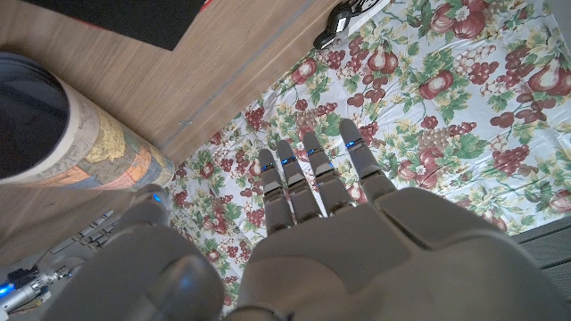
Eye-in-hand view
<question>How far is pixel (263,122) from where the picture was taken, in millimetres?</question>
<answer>794 millimetres</answer>
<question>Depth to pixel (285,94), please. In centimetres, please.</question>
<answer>75.3 centimetres</answer>
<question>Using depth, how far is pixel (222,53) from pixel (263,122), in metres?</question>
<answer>0.404 metres</answer>
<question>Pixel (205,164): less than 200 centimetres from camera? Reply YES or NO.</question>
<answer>YES</answer>
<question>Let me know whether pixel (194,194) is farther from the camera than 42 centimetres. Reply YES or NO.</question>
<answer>YES</answer>
